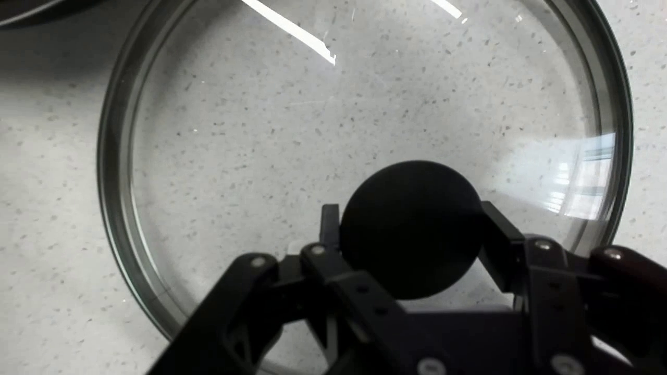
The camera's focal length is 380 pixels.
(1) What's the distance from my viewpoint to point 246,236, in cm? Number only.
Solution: 23
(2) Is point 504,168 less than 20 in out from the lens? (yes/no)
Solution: Yes
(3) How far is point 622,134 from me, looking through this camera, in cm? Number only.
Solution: 21
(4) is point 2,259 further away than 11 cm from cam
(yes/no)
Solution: Yes
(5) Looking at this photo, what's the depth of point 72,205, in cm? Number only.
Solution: 22
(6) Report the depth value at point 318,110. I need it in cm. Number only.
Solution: 21
